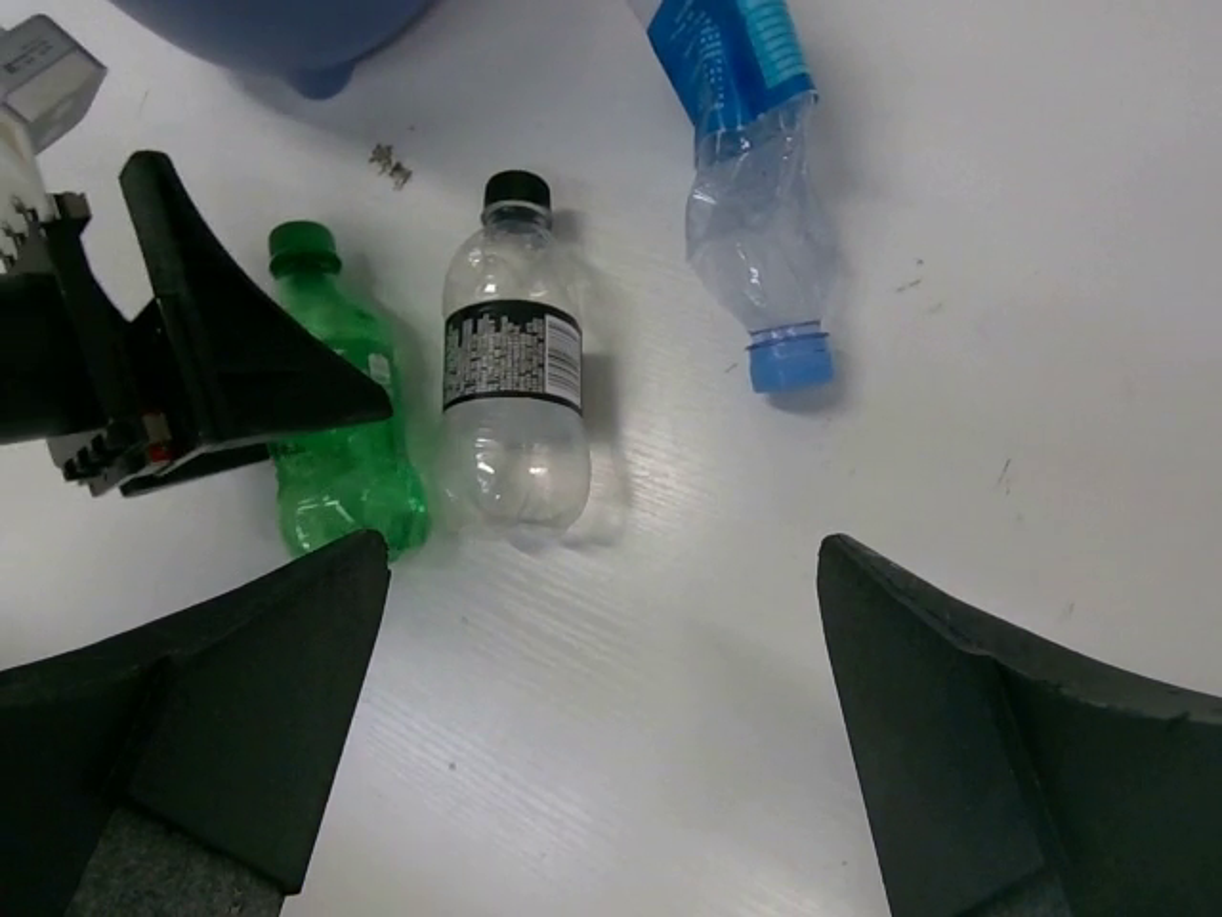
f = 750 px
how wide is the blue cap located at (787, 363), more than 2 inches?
no

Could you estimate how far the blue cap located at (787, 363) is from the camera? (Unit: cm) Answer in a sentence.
The blue cap located at (787, 363) is at a depth of 28.9 centimetres.

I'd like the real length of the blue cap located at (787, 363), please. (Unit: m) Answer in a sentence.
In the real world, the longest dimension of the blue cap located at (787, 363) is about 0.030 metres.

